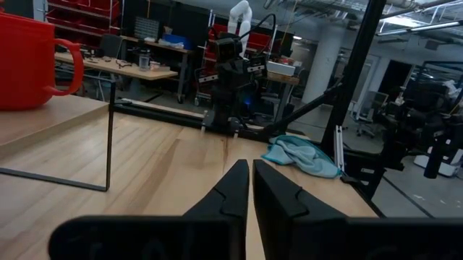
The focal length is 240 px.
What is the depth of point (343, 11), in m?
4.449
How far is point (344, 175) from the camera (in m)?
0.641
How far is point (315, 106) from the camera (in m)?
0.746
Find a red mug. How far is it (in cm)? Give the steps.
Pixel: (27, 42)
Edges: (41, 22), (41, 104)
Span in the image = 104 - 22 = 82 px
True span ≈ 8.4 cm
Depth = focal length · true span / span in the image = 240 · 8.4 / 82 = 24.6 cm
